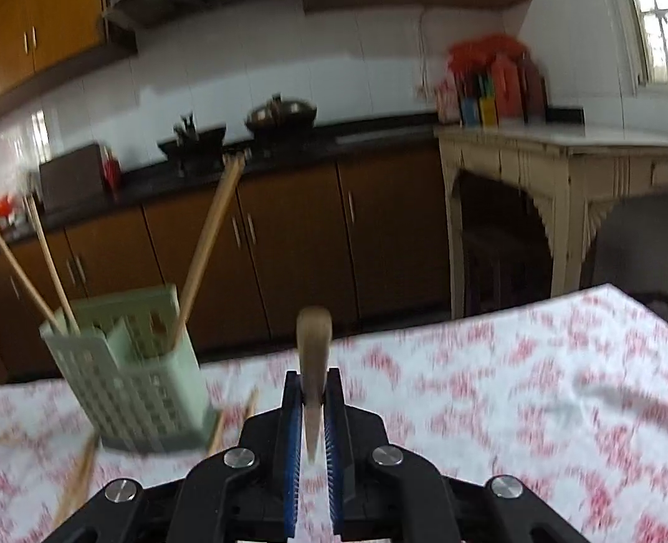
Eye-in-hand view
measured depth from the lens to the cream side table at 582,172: 63.2 cm
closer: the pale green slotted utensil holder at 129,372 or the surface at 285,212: The pale green slotted utensil holder at 129,372
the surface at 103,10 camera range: 115.3 cm
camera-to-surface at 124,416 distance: 29.1 cm
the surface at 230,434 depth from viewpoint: 33.0 cm
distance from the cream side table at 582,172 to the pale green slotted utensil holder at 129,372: 80.2 cm
